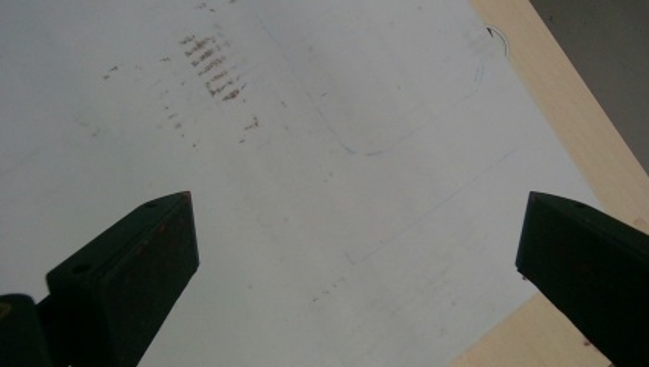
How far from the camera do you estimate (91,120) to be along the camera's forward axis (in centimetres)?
28.6

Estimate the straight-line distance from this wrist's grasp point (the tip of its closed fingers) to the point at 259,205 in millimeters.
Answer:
195

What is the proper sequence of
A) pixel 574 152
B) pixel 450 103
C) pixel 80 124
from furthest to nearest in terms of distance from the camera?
pixel 574 152, pixel 450 103, pixel 80 124

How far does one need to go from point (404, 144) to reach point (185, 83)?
21.1 cm

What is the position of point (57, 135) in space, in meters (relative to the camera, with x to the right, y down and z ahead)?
(-0.227, -0.041, 0.281)

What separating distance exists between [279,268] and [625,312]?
25.1 centimetres

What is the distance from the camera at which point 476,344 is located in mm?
327

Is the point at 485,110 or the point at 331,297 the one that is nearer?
the point at 331,297

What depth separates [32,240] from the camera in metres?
0.27

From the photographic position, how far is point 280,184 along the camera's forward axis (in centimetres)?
30.1

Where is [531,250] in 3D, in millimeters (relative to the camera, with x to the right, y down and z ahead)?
(57, 18, 91)

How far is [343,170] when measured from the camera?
0.31 m

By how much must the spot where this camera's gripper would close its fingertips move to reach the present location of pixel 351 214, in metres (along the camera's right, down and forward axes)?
(0.016, 0.023, 0.193)

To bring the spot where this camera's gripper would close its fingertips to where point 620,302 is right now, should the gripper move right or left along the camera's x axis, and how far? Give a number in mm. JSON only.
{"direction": "right", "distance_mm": 52}

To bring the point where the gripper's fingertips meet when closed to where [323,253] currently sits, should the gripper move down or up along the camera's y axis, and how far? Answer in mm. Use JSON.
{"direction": "down", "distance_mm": 56}

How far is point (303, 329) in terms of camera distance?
11.35 inches

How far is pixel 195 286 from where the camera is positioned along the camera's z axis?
0.919 ft

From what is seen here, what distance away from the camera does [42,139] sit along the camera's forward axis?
279mm

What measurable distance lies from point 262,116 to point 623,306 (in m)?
0.28

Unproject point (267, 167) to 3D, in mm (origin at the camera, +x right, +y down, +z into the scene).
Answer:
(-51, -14, 301)

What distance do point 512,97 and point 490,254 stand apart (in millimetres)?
164

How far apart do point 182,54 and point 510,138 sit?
0.33m

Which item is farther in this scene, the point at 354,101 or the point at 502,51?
the point at 502,51

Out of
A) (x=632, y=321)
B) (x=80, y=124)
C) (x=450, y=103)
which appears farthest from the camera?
(x=450, y=103)

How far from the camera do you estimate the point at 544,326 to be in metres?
0.34

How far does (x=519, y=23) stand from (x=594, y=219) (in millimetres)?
380
